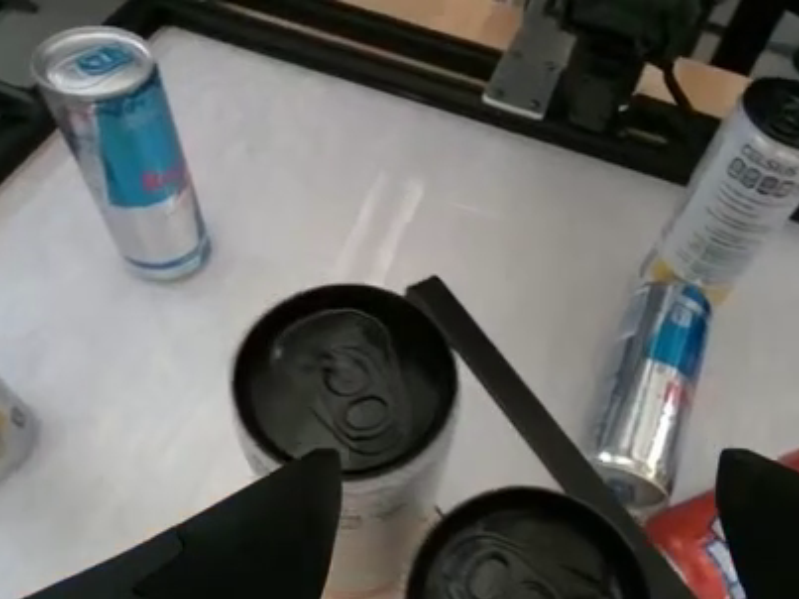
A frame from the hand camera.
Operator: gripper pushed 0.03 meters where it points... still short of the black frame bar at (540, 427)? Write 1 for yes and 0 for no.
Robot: 1
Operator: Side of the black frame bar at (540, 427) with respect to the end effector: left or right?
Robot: Right.
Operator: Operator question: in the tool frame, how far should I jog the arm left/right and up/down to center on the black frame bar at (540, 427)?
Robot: Right 0.010 meters and down 0.023 meters.
